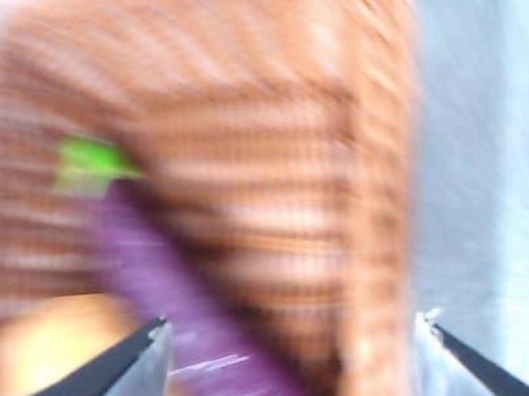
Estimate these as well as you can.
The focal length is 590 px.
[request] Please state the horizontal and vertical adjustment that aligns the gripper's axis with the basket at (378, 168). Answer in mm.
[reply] Go 23 mm right and 22 mm up.
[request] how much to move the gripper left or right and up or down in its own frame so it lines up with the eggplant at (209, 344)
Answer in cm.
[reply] Move 3.4 cm left and 4.7 cm down.
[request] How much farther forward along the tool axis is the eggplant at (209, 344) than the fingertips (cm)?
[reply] The eggplant at (209, 344) is 6.6 cm ahead.
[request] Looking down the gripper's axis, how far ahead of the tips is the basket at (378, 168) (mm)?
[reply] Around 57 mm to go.
